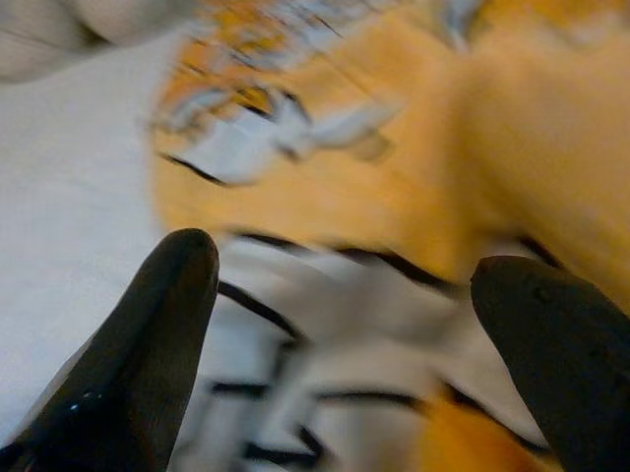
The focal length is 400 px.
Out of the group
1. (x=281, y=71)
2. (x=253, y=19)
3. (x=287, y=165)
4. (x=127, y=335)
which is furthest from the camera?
(x=253, y=19)

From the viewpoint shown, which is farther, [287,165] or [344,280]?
[287,165]

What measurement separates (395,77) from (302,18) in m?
0.41

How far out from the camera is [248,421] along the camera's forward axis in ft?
0.52

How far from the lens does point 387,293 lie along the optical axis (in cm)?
14.5

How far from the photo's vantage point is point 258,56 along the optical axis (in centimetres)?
50.9

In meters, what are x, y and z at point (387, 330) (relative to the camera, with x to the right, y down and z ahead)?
(0.027, 0.036, 0.149)

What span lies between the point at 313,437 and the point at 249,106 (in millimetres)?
296

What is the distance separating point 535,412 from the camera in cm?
8.2

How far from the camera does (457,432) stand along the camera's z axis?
0.406 ft

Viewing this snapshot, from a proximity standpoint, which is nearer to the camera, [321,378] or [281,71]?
[321,378]

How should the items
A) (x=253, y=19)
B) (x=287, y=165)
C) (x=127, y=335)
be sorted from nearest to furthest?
(x=127, y=335)
(x=287, y=165)
(x=253, y=19)

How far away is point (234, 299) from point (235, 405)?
42 mm

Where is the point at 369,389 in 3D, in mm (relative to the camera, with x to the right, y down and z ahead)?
(22, 60, 155)

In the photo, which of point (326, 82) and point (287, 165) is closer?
point (287, 165)

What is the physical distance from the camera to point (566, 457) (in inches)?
2.86

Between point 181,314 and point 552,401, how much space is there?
2.84 inches

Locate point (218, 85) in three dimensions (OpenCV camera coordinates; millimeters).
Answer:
(-107, -167, 449)

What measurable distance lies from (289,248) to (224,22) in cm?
71.3

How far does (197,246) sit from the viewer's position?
0.09 metres

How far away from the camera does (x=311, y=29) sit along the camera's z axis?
0.55 metres

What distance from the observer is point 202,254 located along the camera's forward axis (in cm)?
9.2

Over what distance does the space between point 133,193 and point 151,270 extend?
28.6cm
